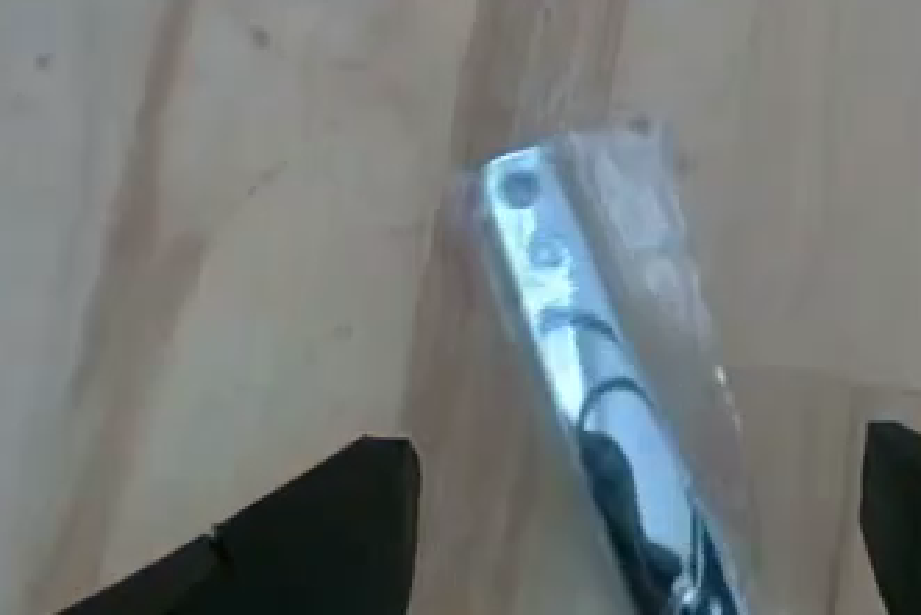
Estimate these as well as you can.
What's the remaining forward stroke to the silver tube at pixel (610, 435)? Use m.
around 0.019 metres
